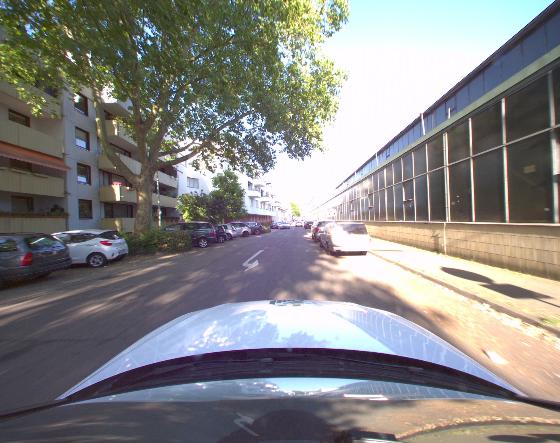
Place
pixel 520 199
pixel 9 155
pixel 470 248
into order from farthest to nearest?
pixel 9 155
pixel 470 248
pixel 520 199

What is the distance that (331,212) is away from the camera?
32.2 m

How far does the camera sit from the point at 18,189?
12.3 meters

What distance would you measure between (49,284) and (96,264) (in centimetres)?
239

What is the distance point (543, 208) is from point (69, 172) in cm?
2413

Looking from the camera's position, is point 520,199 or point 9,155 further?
point 9,155

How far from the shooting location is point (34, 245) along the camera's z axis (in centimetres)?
591

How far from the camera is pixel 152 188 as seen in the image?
1220 centimetres

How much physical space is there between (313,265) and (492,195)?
527 centimetres

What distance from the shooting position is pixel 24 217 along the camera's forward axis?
1255cm

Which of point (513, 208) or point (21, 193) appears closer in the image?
point (513, 208)

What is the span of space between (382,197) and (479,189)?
6.68m

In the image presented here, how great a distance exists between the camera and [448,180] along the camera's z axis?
7.19m

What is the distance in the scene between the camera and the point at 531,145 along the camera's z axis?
459 cm

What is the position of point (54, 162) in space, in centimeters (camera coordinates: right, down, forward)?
(-1545, -385, 1411)

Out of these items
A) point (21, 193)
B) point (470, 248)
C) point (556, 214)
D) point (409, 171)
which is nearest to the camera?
point (556, 214)

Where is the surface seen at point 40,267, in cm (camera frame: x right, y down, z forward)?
(-694, 134, 597)

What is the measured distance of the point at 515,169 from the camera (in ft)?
16.4

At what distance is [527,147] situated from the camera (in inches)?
184

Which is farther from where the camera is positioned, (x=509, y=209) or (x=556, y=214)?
(x=509, y=209)

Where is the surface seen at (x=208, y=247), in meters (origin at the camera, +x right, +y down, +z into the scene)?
(-5.12, 1.80, 14.23)

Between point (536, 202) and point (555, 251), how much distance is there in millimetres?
1064

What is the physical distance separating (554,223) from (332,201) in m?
27.3
